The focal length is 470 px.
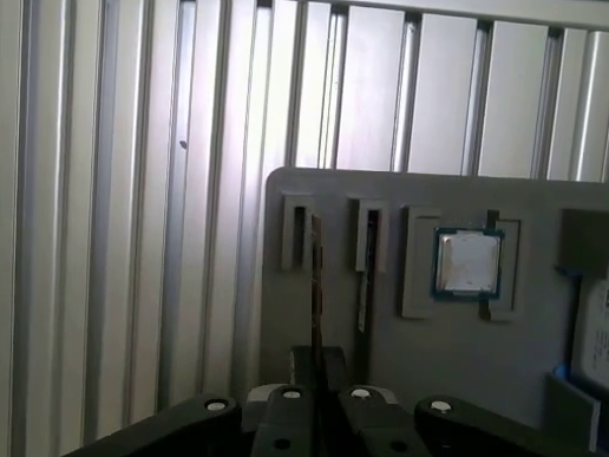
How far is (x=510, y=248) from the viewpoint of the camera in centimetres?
24.5

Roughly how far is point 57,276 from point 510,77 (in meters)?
0.266

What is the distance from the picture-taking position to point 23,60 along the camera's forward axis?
0.233m

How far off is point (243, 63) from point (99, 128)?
0.083m

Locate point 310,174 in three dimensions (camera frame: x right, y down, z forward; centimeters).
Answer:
(0.3, -2.8, 24.3)

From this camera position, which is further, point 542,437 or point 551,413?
point 551,413

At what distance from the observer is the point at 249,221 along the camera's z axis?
24.9cm

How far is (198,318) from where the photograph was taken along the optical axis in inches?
9.88

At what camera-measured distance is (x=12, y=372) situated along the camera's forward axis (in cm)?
24.4

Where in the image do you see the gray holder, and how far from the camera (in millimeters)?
[457,357], 257 millimeters

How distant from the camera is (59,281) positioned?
0.243 metres

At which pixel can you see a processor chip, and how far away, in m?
(467, 260), 0.241 m

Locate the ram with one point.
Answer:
(315, 287)

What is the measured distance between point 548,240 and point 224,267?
0.573ft

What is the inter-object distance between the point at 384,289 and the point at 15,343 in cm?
20.1

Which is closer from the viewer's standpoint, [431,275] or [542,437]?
[542,437]

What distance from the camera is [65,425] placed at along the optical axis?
24.9 centimetres

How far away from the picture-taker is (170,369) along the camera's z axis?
0.252 meters

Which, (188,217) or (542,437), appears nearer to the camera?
(542,437)

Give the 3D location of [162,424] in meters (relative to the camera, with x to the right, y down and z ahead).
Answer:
(-0.032, 0.043, 0.101)
